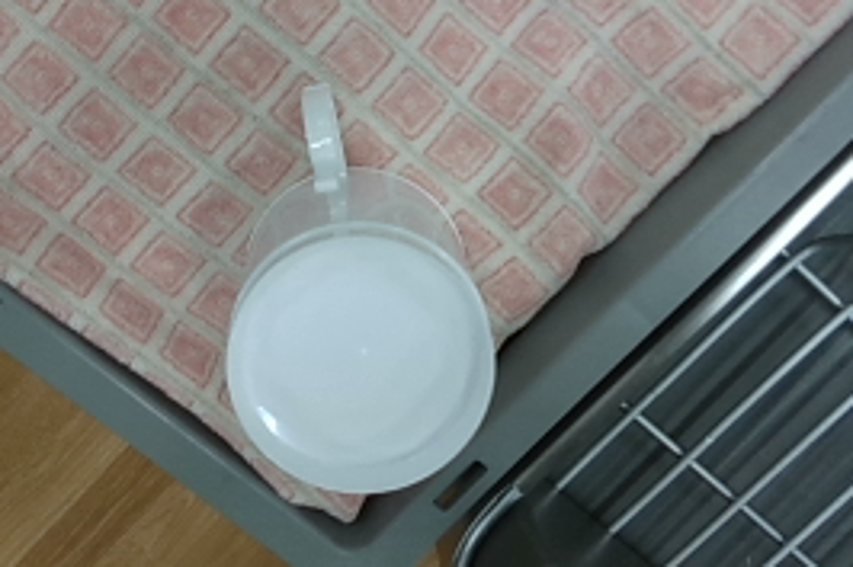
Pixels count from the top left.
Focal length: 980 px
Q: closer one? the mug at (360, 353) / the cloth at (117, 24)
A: mug
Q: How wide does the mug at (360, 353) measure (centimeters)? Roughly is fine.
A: 6
